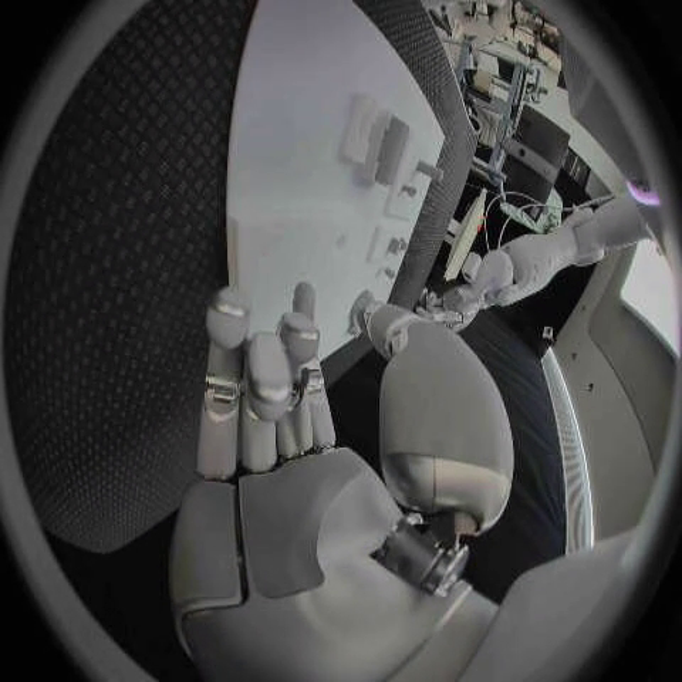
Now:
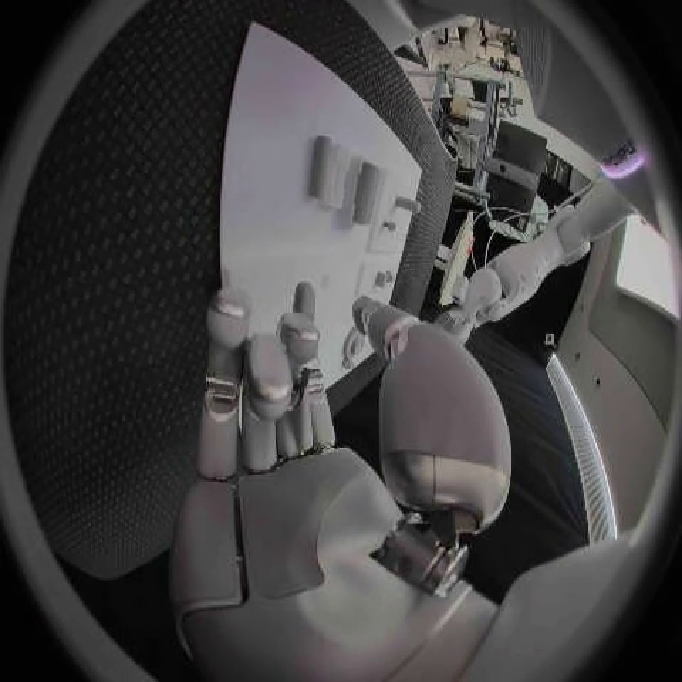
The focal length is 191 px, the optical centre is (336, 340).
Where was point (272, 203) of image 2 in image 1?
[289, 149]
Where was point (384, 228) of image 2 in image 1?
[403, 191]
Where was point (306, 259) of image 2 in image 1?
[321, 215]
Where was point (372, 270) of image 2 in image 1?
[387, 235]
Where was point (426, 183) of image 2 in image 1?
[447, 153]
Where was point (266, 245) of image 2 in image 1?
[279, 195]
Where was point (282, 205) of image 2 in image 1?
[300, 151]
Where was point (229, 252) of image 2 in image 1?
[237, 200]
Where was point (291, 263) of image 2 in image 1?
[306, 218]
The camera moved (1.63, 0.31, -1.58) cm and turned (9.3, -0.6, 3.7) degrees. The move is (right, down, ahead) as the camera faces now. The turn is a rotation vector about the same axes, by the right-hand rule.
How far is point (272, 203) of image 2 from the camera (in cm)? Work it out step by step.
Same point in image 1: (289, 149)
Lens distortion: too large to triangulate
Depth by eye ≈ 15.4 cm
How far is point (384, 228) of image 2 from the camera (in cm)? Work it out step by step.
Same point in image 1: (403, 191)
Lens distortion: too large to triangulate
Depth by eye ≈ 30.0 cm
